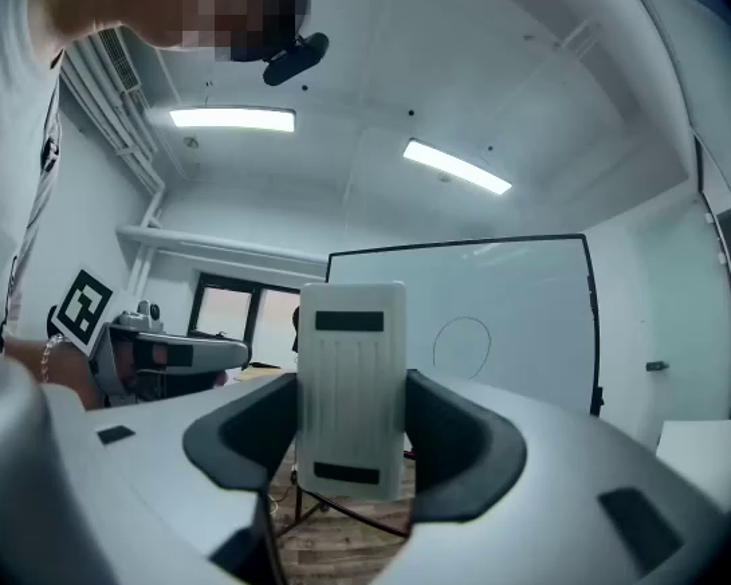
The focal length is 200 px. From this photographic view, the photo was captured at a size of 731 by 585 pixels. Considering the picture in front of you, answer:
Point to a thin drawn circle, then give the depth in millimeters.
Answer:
[462, 341], 730 millimeters

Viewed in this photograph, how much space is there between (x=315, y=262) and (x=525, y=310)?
195.7cm

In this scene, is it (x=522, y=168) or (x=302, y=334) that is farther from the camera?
(x=522, y=168)

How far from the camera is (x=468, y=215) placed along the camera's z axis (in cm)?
303.1

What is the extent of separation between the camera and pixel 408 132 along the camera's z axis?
180.2cm

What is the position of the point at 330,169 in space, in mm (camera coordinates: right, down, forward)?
(-430, -1577, 2309)

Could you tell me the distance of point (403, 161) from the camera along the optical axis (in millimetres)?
2185

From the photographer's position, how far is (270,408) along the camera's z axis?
69 millimetres

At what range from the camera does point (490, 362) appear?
668mm

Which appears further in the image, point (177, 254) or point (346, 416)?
point (177, 254)

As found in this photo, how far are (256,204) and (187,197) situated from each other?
110.0 centimetres

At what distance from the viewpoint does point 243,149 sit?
75.02 inches

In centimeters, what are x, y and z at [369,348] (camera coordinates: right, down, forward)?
(0.2, 2.5, 9.1)

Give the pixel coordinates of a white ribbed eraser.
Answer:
[349, 384]

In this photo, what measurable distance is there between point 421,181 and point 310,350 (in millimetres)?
2940

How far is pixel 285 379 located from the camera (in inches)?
3.34

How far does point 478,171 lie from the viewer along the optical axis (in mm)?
1665

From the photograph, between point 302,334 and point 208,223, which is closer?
point 302,334

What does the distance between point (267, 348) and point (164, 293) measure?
160.2 centimetres

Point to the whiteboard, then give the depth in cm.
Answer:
(494, 318), 69.8 cm
